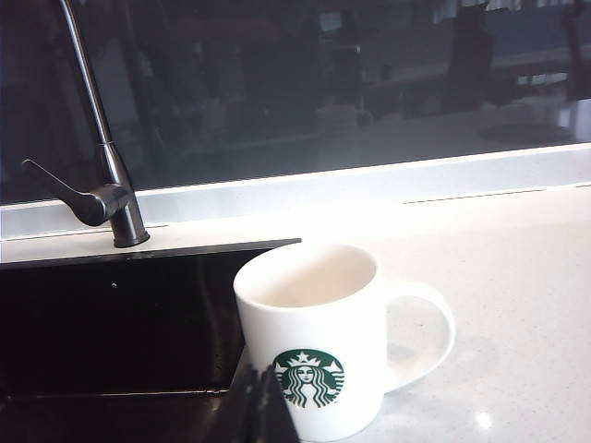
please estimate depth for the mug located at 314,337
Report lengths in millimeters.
208 mm

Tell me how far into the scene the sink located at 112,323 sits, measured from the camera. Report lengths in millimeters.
484 mm

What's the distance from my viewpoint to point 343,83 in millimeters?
589 mm

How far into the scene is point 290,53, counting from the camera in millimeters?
580 mm

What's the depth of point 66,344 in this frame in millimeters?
470 mm

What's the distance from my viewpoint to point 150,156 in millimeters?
641 mm

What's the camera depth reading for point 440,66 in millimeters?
572 mm

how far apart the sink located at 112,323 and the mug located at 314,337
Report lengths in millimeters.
359 mm

